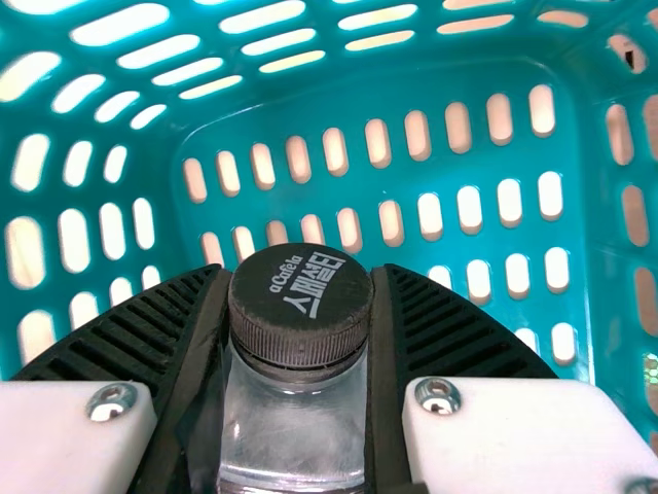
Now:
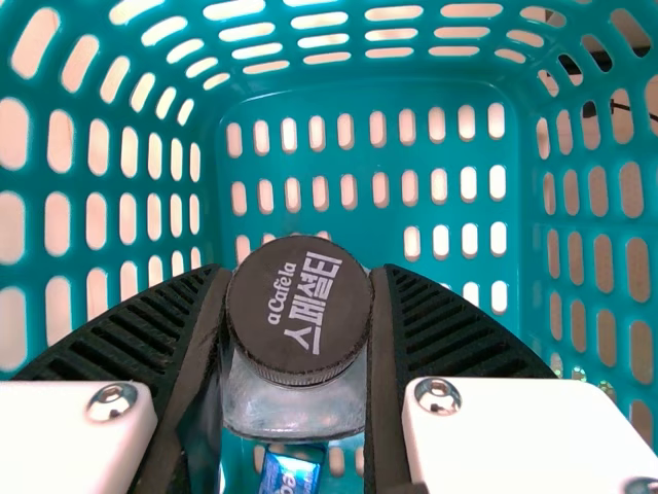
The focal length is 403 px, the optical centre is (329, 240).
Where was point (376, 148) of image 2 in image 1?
[379, 169]
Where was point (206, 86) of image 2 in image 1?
[135, 125]
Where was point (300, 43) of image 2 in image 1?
[247, 51]
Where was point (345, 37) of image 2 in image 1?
[311, 32]
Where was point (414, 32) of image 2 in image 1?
[412, 9]
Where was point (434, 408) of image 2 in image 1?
on the gripper
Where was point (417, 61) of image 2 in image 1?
[425, 43]
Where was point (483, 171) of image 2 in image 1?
[530, 182]
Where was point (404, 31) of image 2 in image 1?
[396, 10]
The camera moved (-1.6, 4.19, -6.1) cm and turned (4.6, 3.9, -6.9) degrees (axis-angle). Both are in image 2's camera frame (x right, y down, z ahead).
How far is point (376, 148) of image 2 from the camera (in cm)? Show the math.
Match in image 1: (379, 169)
Lens distortion: small
Without the rotation = (379, 169) rotated by (-4.6, -3.9, 6.9) degrees = (357, 207)
Shift in y = 207 - 148 = 59 px
Pixels from centre = 207 - 240 = -33 px
Depth = (focal length · move down - pixels from centre · move ahead) / shift = (403 · 4.19 - (-33) · (-6.1)) / 59 = (1688.57 - 201.3) / 59 = 1487.27 / 59 = 25.2 cm
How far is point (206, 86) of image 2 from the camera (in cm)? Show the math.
Match in image 1: (135, 125)
Lens distortion: small
Without the rotation = (135, 125) rotated by (-4.6, -3.9, 6.9) degrees = (119, 132)
Shift in x = 119 - 206 = -87 px
Pixels from centre = 119 - 329 = -210 px
Depth = (focal length · move right - pixels from centre · move ahead) / shift = (403 · (-1.6) - (-210) · (-6.1)) / (-87) = (-644.8 - 1281) / (-87) = -1925.8 / (-87) = 22.1 cm
